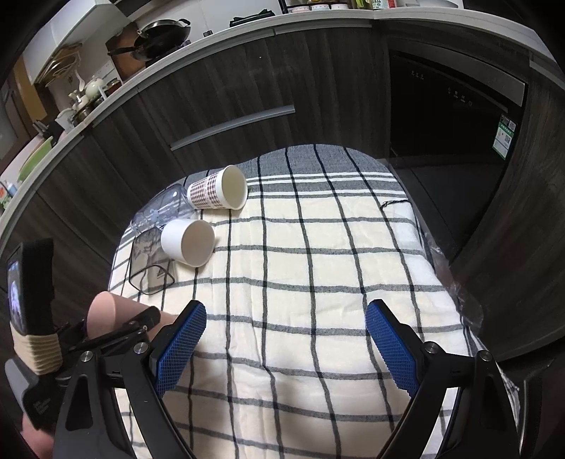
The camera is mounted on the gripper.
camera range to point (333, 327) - 22 cm
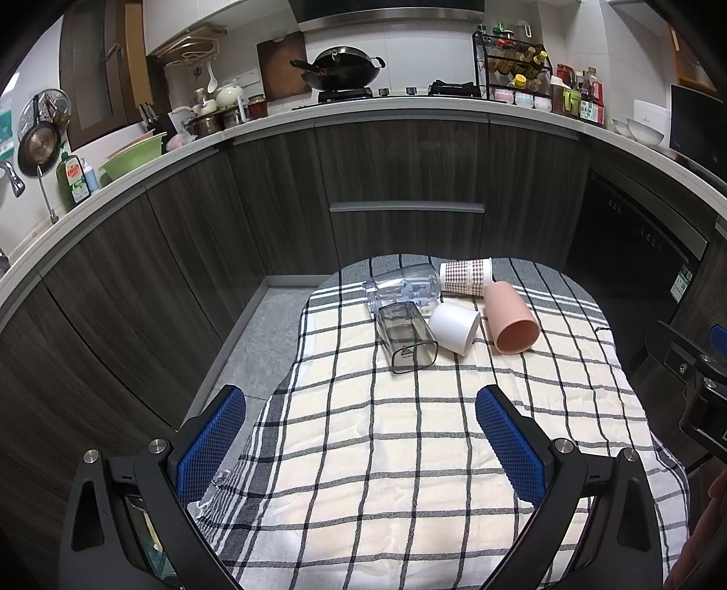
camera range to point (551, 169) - 75 cm
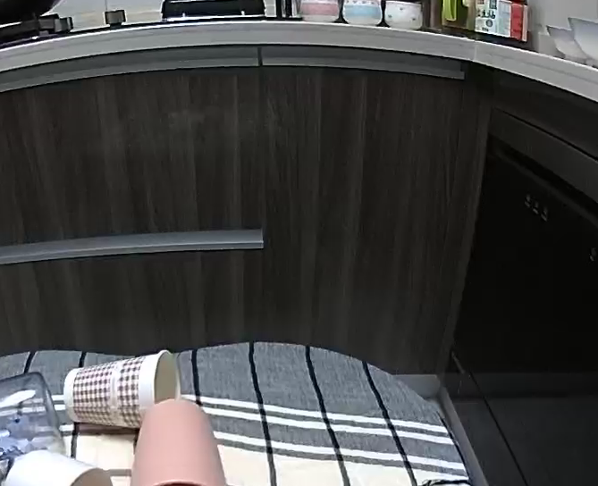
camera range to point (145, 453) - 37 cm
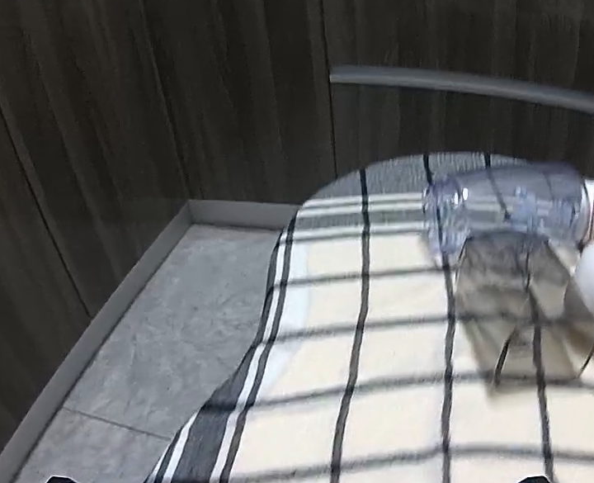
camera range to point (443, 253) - 37 cm
